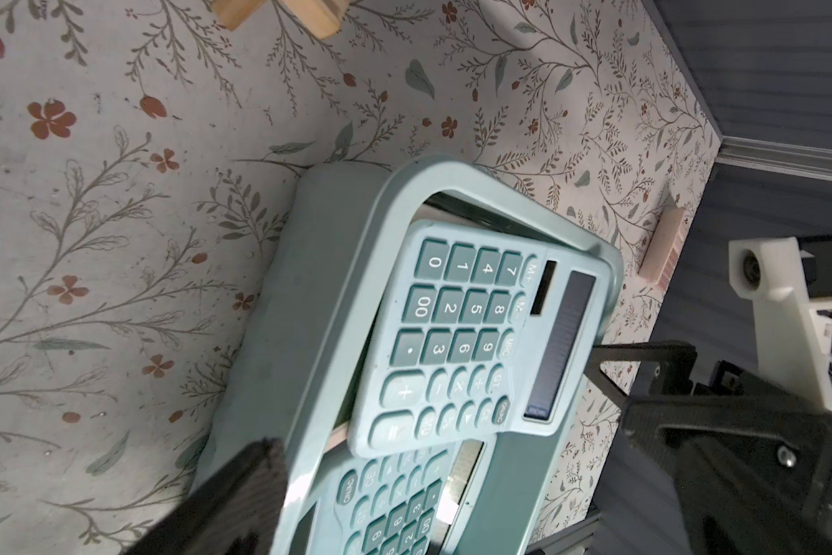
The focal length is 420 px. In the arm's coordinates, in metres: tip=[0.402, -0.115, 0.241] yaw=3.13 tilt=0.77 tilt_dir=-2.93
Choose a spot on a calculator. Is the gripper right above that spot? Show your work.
Calculator: pixel (486, 324)
Spot straight below the gripper: (217, 228)
Gap right in the picture: about 0.099 m
Gap up in the picture: about -0.048 m
Picture right, in the arm's axes = (cos(yaw), sin(yaw)) = (cos(3.13), sin(3.13)) = (-1.000, 0.012)
Picture up, in the arm's axes = (-sin(yaw), cos(yaw)) = (-0.012, -1.000)
Move = gap right * picture right + gap up * picture up = 0.099 * (-1.000, 0.012) + (-0.048) * (-0.012, -1.000) = (-0.098, 0.049) m
Goal = tip + move = (0.402, -0.115) + (-0.098, 0.049) = (0.304, -0.066) m
Length of the move = sqrt((-0.098)^2 + 0.049^2) = 0.110 m
Lined up (within 0.02 m)? 0.110 >= 0.02, so no
